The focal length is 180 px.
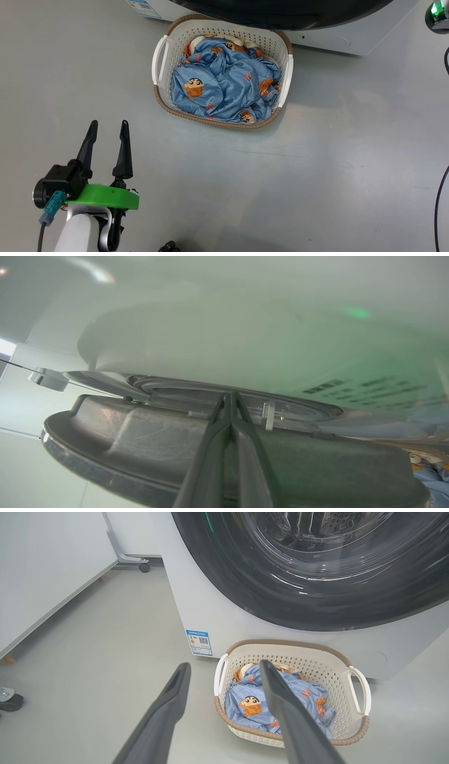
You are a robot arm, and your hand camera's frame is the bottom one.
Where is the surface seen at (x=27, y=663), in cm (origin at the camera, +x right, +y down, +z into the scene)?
(-77.5, 9.9, 64.6)

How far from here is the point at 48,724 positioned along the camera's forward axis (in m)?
0.476

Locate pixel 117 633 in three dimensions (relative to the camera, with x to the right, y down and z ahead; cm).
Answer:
(-45.1, -1.7, 73.8)

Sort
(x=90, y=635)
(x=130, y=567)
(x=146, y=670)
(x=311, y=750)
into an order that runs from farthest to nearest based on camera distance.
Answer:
(x=130, y=567), (x=90, y=635), (x=146, y=670), (x=311, y=750)

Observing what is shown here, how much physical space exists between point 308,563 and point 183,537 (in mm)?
235

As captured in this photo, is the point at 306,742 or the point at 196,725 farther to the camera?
the point at 196,725

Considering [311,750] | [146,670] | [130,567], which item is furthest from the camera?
[130,567]

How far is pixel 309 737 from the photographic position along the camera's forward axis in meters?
0.061

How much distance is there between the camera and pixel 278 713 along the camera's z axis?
78 millimetres

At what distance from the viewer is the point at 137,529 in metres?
0.985

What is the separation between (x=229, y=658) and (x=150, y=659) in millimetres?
334

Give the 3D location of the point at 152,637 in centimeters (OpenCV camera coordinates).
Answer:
(-29.4, -0.2, 71.1)

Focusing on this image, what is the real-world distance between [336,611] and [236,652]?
0.238 meters

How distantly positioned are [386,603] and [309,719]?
1.126 feet

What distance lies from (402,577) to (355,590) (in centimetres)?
6.5

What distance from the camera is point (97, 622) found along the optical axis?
798mm

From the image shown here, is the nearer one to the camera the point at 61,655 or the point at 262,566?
the point at 262,566

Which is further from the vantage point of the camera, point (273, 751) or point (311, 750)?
point (273, 751)

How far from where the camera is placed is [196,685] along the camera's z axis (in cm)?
54.7

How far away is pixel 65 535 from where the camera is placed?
0.782m

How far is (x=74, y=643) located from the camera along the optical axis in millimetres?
710

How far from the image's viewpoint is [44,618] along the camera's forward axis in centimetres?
72.9

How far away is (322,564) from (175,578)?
0.988 feet
